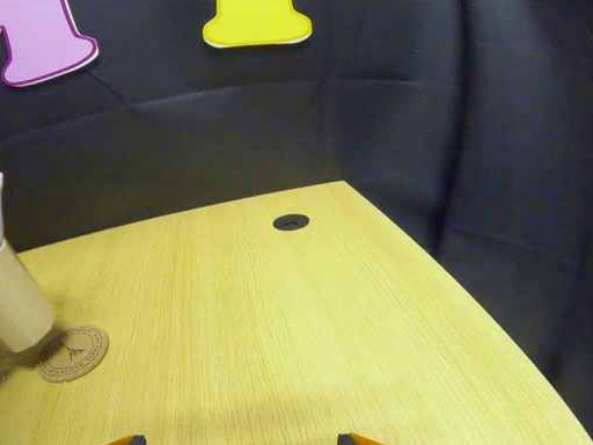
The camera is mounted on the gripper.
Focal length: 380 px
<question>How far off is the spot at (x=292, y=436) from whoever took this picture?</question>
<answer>About 22.8cm.</answer>
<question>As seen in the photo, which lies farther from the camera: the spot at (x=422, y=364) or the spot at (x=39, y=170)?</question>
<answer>I'd go with the spot at (x=39, y=170).</answer>
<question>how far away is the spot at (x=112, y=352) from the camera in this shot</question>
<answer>Close to 32.3cm.</answer>
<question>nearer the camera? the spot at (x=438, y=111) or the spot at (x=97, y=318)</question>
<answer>The spot at (x=97, y=318), I think.</answer>
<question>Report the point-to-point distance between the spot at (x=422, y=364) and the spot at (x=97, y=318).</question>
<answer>Roughly 35.7cm in a straight line.</answer>
